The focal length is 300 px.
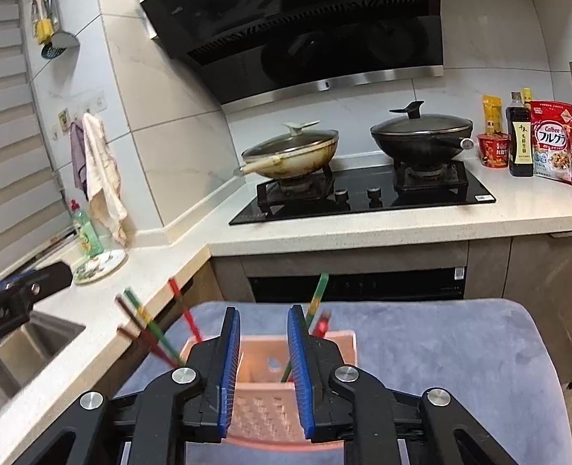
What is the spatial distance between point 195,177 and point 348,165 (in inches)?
23.35

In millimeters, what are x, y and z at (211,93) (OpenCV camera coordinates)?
(-300, -585, 1152)

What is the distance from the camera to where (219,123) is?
3.954 ft

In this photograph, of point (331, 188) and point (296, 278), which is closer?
point (296, 278)

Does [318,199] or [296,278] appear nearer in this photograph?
[296,278]

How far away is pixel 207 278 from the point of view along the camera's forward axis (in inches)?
32.75

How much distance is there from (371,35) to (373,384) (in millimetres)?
1063

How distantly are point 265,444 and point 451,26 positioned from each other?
134.4cm

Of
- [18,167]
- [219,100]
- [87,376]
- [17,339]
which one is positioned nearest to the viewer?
[87,376]

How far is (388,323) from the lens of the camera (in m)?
0.480

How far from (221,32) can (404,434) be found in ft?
3.358

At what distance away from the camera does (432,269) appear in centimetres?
67.9

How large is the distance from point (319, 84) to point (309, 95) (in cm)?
9.5

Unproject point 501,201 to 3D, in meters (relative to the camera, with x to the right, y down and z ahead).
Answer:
(0.563, -0.086, 0.647)

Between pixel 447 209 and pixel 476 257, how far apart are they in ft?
0.454

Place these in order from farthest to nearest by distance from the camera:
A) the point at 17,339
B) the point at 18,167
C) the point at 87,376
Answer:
the point at 18,167 → the point at 17,339 → the point at 87,376

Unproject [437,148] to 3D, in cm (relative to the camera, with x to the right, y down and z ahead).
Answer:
(40.3, -22.2, 71.4)

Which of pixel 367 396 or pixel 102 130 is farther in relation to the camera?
pixel 102 130

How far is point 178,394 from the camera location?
66 mm

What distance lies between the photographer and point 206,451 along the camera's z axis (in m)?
0.315

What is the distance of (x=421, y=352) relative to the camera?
0.403m

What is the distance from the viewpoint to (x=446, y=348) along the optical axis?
0.394 metres

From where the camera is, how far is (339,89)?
108.2 cm
